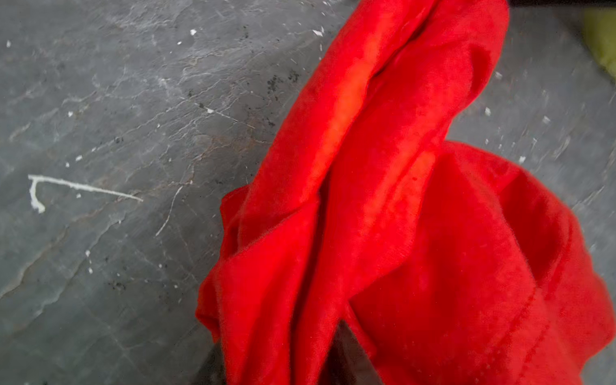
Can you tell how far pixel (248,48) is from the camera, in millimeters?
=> It's 226 millimeters away.
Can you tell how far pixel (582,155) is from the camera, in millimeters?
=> It's 262 millimeters away.
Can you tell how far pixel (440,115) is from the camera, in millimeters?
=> It's 94 millimeters away.
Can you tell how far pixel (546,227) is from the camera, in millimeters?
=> It's 146 millimeters away.
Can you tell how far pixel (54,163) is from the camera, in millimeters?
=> It's 159 millimeters away.
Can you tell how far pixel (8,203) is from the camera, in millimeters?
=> It's 145 millimeters away.
